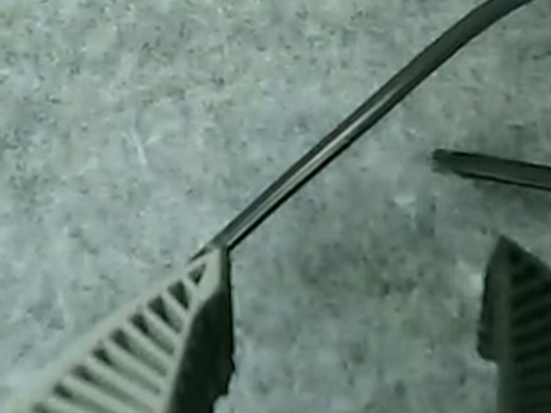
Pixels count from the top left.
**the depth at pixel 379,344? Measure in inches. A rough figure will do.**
7 in

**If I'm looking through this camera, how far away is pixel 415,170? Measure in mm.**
177 mm

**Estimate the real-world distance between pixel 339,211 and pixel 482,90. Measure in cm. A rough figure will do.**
4 cm

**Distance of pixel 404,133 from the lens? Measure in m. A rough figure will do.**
0.18 m

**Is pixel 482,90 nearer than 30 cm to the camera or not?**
yes

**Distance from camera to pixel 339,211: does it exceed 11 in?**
no

